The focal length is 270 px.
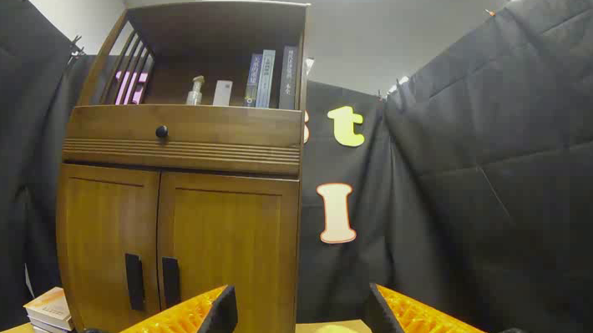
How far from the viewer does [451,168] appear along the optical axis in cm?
86.9

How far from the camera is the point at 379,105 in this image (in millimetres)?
1555

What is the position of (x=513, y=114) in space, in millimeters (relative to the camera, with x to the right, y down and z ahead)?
(658, -187, 603)

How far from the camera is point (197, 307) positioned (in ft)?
0.375

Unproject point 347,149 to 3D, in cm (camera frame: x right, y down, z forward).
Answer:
(27.2, -10.1, 139.0)

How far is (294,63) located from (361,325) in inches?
44.31

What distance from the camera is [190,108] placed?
0.520 meters

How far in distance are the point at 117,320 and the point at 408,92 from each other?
5.068ft

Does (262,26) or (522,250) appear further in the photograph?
(262,26)

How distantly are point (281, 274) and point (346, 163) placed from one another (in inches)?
38.07

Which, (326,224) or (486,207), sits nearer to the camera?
(486,207)

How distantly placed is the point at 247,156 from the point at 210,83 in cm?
52.4

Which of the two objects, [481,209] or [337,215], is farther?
[337,215]

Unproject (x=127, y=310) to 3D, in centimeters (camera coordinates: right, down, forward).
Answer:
(-37.2, 34.8, 41.2)

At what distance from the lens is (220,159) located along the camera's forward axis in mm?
501

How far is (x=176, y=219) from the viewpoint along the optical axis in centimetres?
46.8

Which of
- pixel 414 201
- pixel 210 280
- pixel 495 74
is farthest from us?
pixel 414 201

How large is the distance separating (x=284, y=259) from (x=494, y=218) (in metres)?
0.642

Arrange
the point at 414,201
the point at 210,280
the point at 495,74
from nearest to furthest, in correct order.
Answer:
the point at 210,280 → the point at 495,74 → the point at 414,201

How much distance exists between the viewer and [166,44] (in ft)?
2.604

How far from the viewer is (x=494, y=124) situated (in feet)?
2.235

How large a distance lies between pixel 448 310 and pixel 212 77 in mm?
1314

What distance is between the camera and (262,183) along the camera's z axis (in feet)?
1.639
